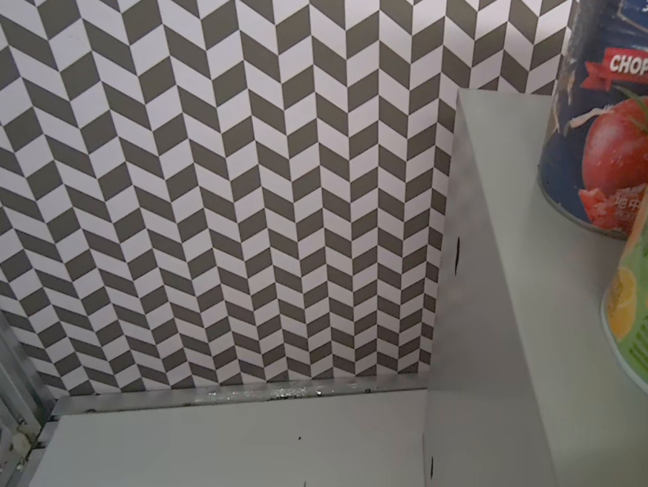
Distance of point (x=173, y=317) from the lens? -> 22 in
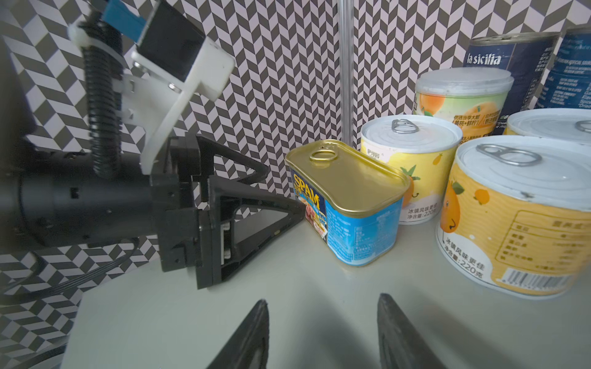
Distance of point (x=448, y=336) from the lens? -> 4 in
